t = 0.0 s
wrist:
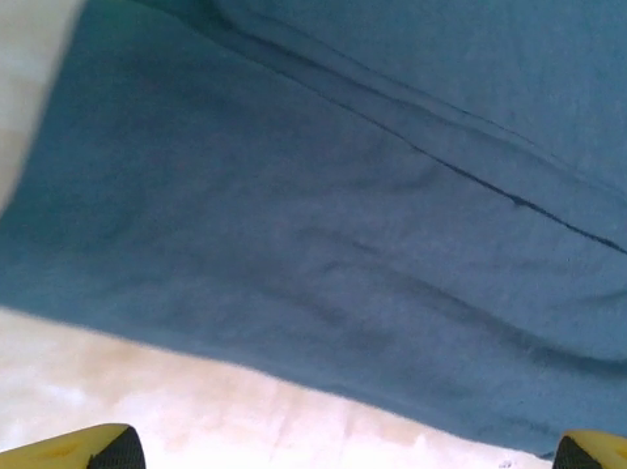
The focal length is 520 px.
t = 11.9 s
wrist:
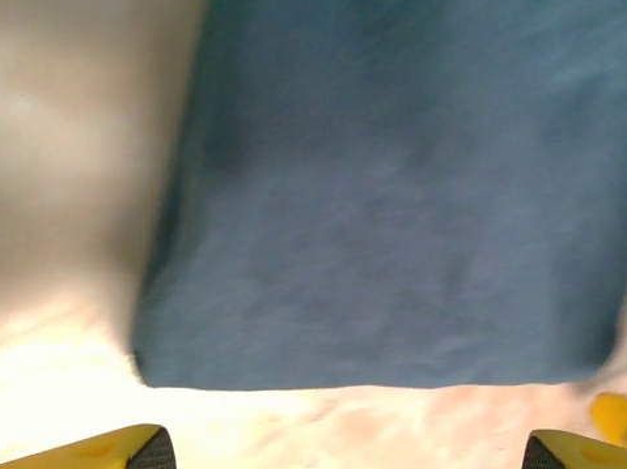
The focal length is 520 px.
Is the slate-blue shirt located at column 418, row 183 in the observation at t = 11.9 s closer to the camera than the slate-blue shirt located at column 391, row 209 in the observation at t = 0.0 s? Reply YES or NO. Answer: YES.
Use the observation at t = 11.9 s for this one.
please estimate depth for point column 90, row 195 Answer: About 4.5 inches.
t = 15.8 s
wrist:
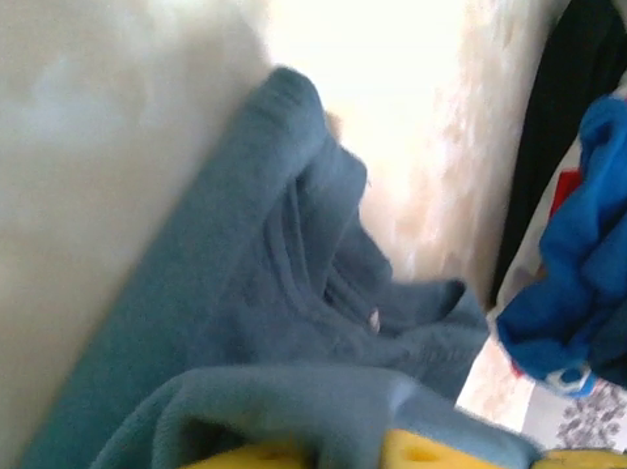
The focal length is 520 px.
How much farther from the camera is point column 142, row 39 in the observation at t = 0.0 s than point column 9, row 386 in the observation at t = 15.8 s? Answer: 2.3 inches.
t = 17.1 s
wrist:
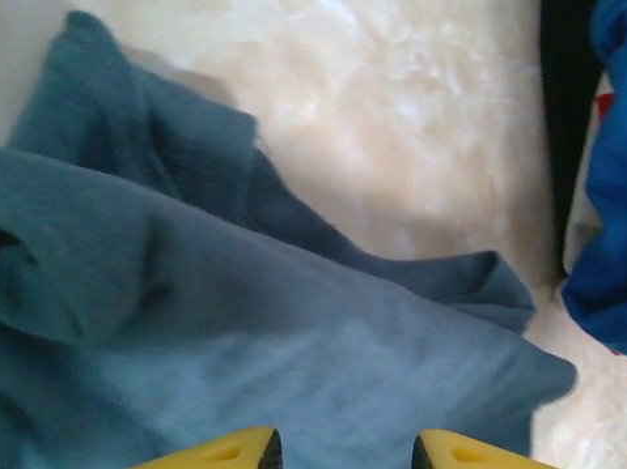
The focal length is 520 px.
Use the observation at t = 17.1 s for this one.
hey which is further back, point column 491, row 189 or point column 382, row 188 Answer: Point column 491, row 189.
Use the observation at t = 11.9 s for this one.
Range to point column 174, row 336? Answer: About 5.2 inches.
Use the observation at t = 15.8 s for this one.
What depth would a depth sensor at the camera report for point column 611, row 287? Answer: About 11.5 inches.
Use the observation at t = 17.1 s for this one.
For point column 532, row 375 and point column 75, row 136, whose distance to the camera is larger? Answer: Point column 532, row 375.
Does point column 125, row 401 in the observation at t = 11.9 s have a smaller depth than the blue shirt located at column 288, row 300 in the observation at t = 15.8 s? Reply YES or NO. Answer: YES.
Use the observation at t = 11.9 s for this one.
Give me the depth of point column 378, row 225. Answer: About 5.9 inches.
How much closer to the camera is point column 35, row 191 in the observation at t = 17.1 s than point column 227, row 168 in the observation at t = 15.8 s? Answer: 2.1 inches.
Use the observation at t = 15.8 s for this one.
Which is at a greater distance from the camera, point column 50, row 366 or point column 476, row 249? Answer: Point column 476, row 249.
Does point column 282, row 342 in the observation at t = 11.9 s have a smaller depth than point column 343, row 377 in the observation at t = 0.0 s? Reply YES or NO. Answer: YES.
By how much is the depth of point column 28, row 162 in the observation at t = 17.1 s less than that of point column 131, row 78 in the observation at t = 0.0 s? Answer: 3.3 inches.
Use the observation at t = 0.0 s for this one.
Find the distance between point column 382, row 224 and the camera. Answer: About 7.5 inches.
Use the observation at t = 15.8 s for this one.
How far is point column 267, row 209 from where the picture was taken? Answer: About 5.7 inches.
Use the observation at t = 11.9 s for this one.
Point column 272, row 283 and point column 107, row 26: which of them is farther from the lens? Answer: Point column 272, row 283.
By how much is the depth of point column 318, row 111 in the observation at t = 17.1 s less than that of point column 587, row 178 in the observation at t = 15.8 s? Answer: 3.9 inches.
